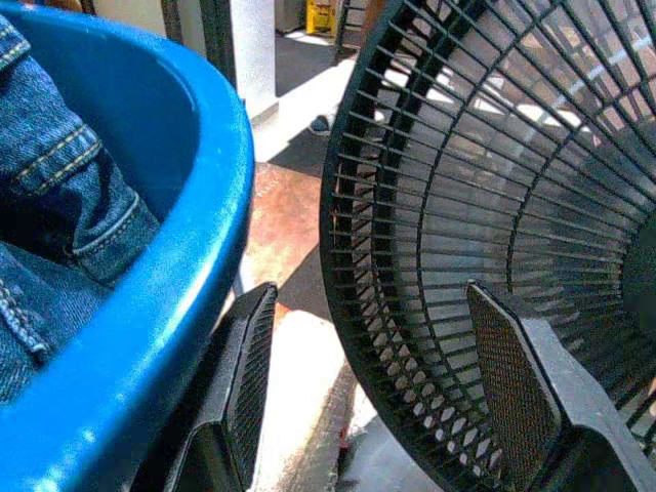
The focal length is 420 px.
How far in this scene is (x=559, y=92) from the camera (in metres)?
0.160

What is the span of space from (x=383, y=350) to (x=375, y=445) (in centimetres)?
38.7

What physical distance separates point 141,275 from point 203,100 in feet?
0.260

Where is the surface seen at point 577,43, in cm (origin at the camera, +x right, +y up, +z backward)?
(9.4, 7.4, -15.3)

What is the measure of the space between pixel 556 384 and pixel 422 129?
0.494ft

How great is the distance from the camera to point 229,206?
0.094m

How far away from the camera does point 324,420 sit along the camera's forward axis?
1.415 ft

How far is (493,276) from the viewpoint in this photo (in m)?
0.204

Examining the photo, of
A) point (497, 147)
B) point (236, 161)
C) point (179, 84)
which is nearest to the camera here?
point (236, 161)

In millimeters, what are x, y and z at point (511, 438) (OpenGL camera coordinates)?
(37, -39, -81)

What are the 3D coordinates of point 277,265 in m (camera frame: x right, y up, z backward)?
(-0.098, -0.048, -0.844)

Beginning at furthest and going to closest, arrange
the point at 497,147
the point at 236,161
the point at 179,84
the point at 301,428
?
the point at 301,428 > the point at 497,147 > the point at 179,84 > the point at 236,161

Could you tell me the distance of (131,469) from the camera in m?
0.060

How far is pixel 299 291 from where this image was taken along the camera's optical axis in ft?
2.635

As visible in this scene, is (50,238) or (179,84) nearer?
(179,84)

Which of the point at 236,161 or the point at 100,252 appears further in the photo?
the point at 100,252

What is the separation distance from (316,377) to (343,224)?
271mm

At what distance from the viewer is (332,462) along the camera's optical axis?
48.8cm

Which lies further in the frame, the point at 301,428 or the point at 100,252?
the point at 301,428

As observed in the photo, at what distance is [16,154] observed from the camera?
0.590ft

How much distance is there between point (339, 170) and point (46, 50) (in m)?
0.148

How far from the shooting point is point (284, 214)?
3.087ft

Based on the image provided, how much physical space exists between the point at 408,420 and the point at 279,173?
0.876 metres
